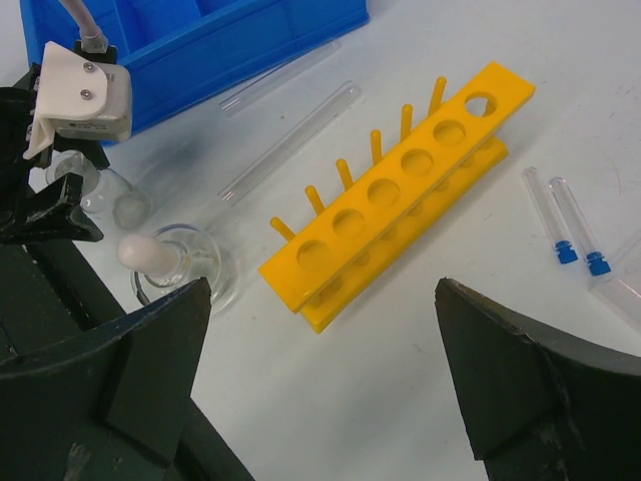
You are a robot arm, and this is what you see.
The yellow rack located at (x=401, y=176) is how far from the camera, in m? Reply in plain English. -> Looking through the camera, the yellow rack located at (x=401, y=176) is about 0.269 m away.
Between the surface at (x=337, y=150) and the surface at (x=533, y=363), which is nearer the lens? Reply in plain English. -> Between the surface at (x=533, y=363) and the surface at (x=337, y=150), the one more in the foreground is the surface at (x=533, y=363).
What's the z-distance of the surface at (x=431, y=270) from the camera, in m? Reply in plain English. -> Measured from the camera, the surface at (x=431, y=270) is 0.333 m away.
